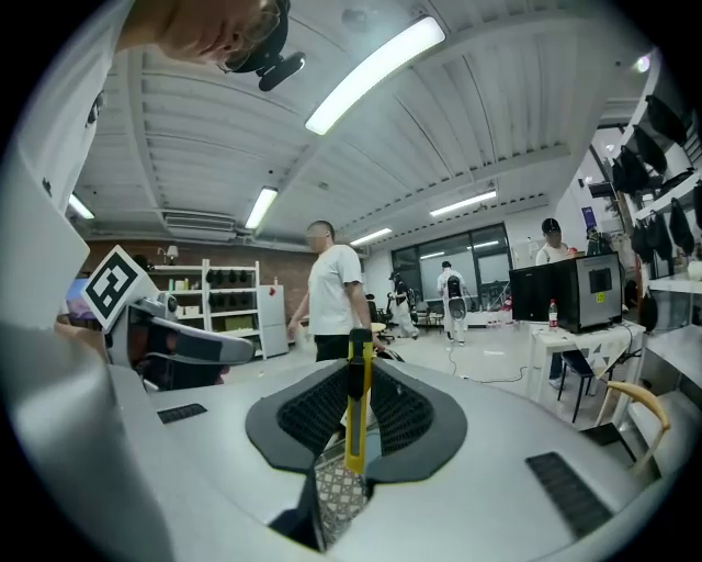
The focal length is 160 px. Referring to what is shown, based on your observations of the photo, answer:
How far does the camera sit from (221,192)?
198.7 cm

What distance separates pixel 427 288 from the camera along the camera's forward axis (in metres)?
4.813

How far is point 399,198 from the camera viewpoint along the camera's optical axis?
292.2 centimetres

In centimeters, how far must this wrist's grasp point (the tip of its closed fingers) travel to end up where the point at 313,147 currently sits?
206.7

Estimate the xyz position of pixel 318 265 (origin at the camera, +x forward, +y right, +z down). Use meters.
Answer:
(1.134, -0.278, -0.104)

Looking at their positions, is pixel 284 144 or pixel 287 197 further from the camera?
pixel 287 197

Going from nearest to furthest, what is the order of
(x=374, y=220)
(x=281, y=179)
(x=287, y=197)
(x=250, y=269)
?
(x=281, y=179) → (x=287, y=197) → (x=250, y=269) → (x=374, y=220)

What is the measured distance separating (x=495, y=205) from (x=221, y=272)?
605.1cm

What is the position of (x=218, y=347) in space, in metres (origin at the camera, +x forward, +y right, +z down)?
(0.117, -0.125, 0.061)

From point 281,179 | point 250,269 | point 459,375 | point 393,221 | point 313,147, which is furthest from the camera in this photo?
point 393,221

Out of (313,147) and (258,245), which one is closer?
(313,147)

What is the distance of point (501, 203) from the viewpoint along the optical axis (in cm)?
295.2

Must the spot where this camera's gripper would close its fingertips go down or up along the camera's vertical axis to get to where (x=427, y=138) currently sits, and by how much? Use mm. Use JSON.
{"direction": "up", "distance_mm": 1757}

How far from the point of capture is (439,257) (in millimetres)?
4532

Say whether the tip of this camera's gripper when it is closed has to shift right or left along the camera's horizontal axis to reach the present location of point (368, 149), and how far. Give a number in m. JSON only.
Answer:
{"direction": "right", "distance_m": 0.124}

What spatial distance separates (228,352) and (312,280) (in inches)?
41.21

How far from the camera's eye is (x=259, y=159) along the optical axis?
5.334 ft

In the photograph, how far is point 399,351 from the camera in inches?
116.85

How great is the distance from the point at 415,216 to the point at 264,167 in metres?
3.370

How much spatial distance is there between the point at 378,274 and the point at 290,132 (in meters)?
4.790

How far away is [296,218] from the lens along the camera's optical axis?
3.332m

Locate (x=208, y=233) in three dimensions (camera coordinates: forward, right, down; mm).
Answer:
(2646, -3055, -956)

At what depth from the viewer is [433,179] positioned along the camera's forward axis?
235.4cm

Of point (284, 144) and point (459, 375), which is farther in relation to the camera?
point (459, 375)

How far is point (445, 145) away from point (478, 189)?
1506mm

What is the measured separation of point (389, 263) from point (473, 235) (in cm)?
263.6

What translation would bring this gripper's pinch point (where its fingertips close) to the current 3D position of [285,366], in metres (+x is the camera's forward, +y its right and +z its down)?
(2.537, -1.299, 1.492)
